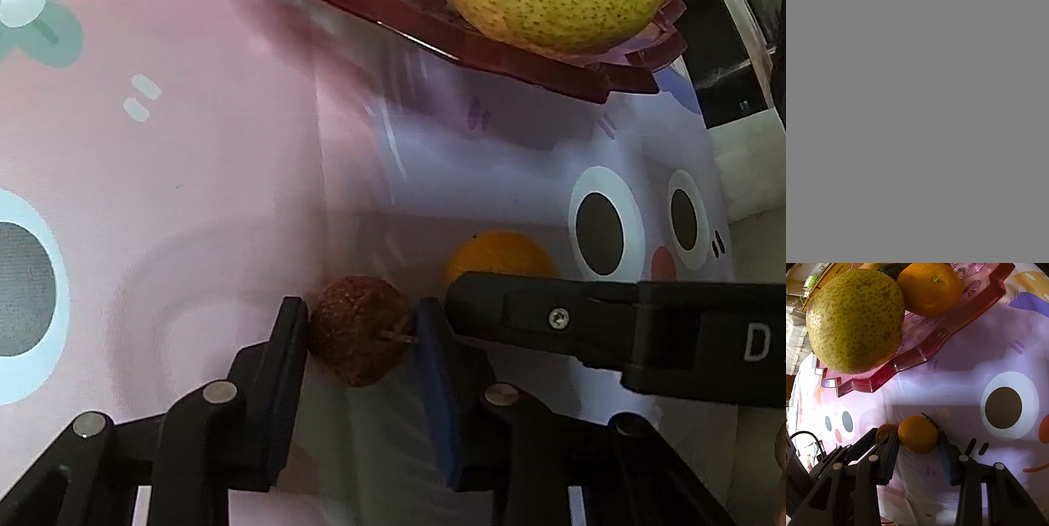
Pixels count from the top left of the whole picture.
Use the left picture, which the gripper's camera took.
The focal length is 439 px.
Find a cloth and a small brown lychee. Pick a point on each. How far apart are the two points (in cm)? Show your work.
Cloth: at (85, 116), depth ≈ 12.2 cm
Small brown lychee: at (362, 339), depth ≈ 11.1 cm
Difference across the image ≈ 11.0 cm
Depth difference = 12.2 - 11.1 = 1.1 cm
Straight-line distance = sqrt(difference across the image^2 + depth difference^2) = sqrt(11.0^2 + 1.1^2) = 11.1 cm
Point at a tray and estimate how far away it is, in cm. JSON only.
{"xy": [460, 41], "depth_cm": 8.7}
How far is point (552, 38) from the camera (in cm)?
9.6
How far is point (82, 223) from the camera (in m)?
0.12
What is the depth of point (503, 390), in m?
0.08
